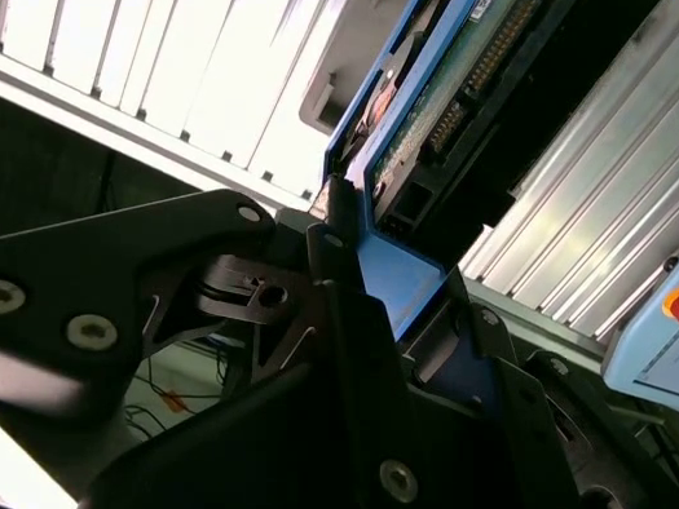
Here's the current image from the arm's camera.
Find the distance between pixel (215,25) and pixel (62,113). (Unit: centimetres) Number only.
15.5
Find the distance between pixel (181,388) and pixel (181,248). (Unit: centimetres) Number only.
149.8
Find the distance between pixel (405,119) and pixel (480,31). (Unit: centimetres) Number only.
3.4
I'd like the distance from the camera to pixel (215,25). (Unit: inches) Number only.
16.2
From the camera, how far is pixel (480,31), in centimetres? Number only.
12.2
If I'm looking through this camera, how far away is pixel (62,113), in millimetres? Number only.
444
